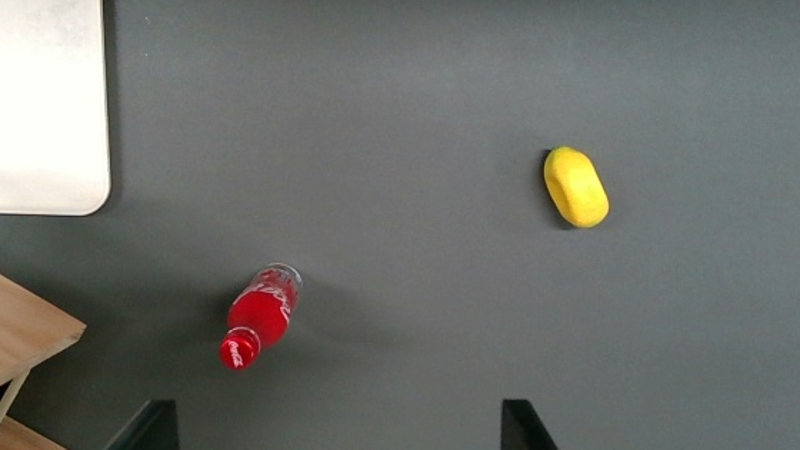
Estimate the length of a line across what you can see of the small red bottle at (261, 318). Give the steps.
Actual span ≈ 5.0 cm
Opposite edges: (238, 299), (282, 335)
Span in pixels = √((282 - 238)² + (335 - 299)²) = 57 px
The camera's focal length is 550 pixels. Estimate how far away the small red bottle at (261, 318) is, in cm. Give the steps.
Depth = focal length × actual span / span in pixels = 550 × 5.0 / 57 = 48.2 cm
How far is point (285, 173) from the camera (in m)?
0.584
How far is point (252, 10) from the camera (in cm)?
55.8
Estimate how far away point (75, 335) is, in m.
0.427
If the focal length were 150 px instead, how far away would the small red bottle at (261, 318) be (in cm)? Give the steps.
Depth = focal length × actual span / span in pixels = 150 × 5.0 / 57 = 13.2 cm
